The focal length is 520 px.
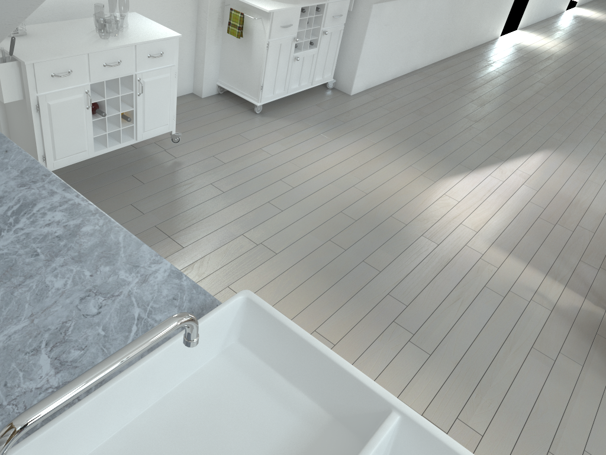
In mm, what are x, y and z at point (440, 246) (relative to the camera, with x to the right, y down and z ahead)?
(921, 230, 3513)

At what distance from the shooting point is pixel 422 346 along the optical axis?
109 inches

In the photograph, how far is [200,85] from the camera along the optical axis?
183 inches

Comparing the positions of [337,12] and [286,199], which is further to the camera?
[337,12]

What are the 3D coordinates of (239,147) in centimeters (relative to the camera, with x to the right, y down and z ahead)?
(-49, -51, 411)

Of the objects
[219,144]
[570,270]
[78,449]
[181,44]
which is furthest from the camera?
[181,44]

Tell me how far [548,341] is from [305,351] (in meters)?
2.15

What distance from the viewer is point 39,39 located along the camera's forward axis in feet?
9.32

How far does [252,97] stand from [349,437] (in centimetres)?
367

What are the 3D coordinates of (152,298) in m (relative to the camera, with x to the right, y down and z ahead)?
(-0.41, 0.23, 1.43)

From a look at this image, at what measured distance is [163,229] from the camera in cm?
315

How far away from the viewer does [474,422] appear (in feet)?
7.98

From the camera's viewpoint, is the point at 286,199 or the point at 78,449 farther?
the point at 286,199

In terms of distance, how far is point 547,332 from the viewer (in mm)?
3016

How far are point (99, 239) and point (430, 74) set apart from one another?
5504 millimetres

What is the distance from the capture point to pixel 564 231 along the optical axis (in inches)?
155

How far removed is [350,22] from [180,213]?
282 centimetres

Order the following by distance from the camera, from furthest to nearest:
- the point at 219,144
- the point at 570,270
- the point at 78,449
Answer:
the point at 219,144 > the point at 570,270 > the point at 78,449

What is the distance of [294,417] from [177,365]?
1.04ft

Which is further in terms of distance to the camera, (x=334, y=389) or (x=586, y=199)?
(x=586, y=199)

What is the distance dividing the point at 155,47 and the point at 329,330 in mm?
1974

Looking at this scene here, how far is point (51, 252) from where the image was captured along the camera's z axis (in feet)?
4.91

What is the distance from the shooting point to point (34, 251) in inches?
58.6
